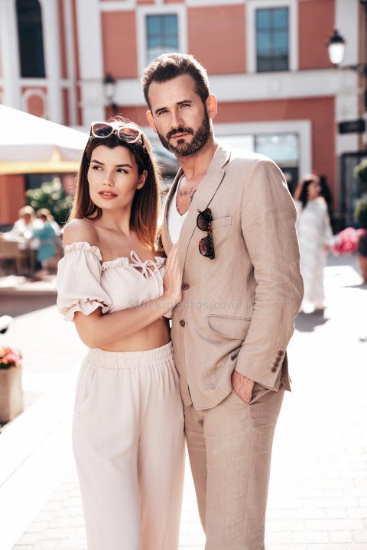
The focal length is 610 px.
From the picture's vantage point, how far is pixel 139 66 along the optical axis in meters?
20.6

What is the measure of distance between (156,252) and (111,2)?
19729 millimetres

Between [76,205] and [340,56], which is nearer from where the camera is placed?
[76,205]

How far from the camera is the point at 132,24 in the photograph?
20.3 m

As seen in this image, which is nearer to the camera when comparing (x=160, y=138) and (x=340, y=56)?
(x=160, y=138)

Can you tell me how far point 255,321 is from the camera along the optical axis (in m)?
2.32

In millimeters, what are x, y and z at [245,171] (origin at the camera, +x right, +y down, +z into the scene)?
(244, -406, 2379)

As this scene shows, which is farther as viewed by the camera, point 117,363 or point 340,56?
point 340,56

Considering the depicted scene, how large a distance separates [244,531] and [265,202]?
128 cm

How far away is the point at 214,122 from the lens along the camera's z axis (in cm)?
2034

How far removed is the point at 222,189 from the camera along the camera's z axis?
2.41 metres

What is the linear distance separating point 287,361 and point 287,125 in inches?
739

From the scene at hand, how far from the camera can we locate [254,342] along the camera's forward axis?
7.58 feet

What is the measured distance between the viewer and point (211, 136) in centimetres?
262

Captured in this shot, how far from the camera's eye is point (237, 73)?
20.3 meters

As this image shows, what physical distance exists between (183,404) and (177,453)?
0.20 m

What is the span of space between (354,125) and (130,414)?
1575 cm

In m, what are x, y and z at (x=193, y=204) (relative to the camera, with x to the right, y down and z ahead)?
(0.04, -0.29, 2.45)

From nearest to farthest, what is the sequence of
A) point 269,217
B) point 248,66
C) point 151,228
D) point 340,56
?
point 269,217 → point 151,228 → point 340,56 → point 248,66

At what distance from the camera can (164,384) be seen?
2457 millimetres

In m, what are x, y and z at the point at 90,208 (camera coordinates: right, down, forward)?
(-0.40, -0.29, 2.62)

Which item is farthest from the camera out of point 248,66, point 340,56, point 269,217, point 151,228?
point 248,66

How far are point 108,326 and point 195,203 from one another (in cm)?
60
